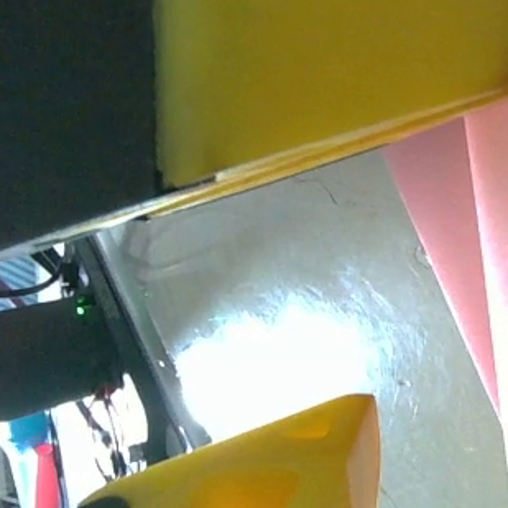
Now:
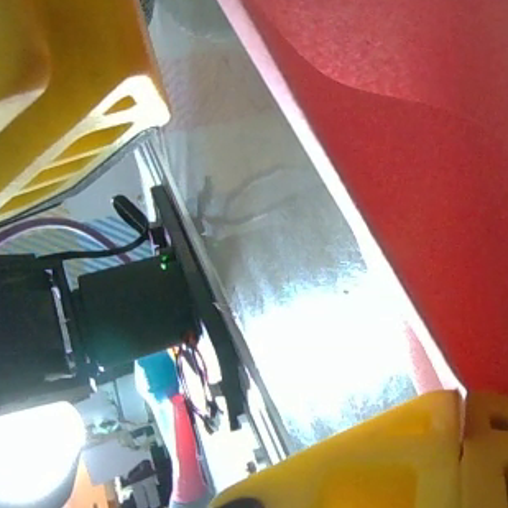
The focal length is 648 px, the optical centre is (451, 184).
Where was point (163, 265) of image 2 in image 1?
[80, 309]
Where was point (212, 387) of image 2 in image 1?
[130, 447]
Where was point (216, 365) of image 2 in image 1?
[142, 425]
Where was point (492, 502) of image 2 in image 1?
on the gripper
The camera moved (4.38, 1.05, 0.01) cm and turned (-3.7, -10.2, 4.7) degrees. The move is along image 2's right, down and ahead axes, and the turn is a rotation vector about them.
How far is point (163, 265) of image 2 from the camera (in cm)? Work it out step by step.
In image 1: (80, 309)
Lens distortion: small
With the camera's turn undone = (80, 309) rotated by (3.7, 10.2, -4.7) degrees = (232, 281)
Shift in x = 232 − 163 = 69 px
Pixels from centre = 232 − 451 = -219 px
Depth = (focal length × move right − pixels from centre × move ahead) / shift = (648 × 4.38 − (-219) × 0.01) / 69 = (2838.24 − (-2.19)) / 69 = 2840.43 / 69 = 41.2 cm
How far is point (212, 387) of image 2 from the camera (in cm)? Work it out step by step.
In image 1: (130, 447)
Lens distortion: small
With the camera's turn undone = (130, 447) rotated by (3.7, 10.2, -4.7) degrees = (287, 403)
Shift in x = 287 − 212 = 75 px
Pixels from centre = 287 − 451 = -164 px
Depth = (focal length × move right − pixels from centre × move ahead) / shift = (648 × 4.38 − (-164) × 0.01) / 75 = (2838.24 − (-1.64)) / 75 = 2839.88 / 75 = 37.9 cm
